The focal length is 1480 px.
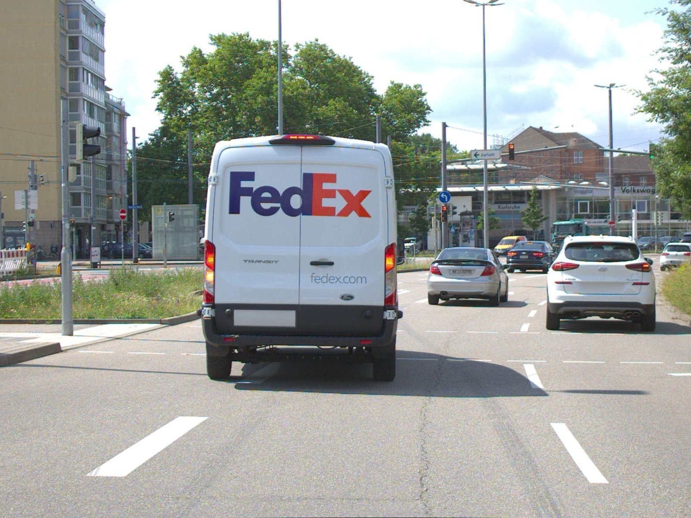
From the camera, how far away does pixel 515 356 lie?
19.5 metres

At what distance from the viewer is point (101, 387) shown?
1495 cm

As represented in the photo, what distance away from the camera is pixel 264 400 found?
1381 cm

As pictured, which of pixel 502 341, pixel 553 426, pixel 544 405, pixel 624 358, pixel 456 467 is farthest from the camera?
pixel 502 341

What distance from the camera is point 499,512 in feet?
27.5

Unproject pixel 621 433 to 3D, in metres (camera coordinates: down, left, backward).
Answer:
(1.38, -2.19, -11.74)

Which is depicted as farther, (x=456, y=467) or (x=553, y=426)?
(x=553, y=426)

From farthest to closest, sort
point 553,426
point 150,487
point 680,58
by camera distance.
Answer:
point 680,58 → point 553,426 → point 150,487

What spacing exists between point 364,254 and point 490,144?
59.8 m

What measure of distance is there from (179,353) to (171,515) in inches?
438

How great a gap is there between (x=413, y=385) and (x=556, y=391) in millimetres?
1503

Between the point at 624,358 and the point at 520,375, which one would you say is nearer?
the point at 520,375

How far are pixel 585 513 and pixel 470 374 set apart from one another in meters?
8.55

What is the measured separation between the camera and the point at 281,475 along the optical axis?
9529 millimetres

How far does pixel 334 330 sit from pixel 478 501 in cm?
572

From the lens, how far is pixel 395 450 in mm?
10668

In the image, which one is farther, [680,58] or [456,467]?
[680,58]

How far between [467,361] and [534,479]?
916 cm

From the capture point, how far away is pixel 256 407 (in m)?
13.3

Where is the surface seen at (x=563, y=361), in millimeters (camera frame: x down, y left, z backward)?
(1298, -2770, -18750)

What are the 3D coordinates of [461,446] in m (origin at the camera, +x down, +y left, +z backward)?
(1.38, -0.86, -10.93)

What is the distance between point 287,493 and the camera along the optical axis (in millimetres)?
8937

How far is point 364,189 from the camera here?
47.4ft
